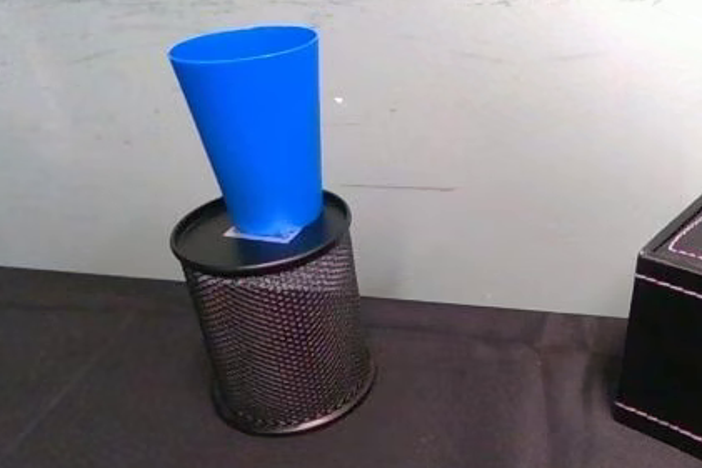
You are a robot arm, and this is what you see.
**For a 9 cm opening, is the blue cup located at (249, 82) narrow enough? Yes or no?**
yes

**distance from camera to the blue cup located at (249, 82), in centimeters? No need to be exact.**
about 25 cm

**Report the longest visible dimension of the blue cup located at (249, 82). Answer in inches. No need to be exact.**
about 4 in

